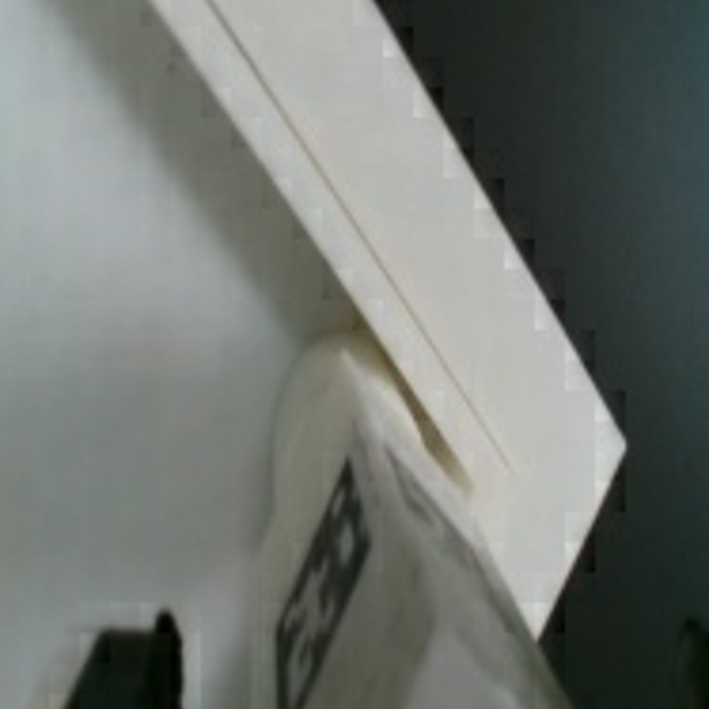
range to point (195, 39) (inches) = 4.3
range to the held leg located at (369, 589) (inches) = 2.8
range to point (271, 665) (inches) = 3.1
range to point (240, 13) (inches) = 4.3
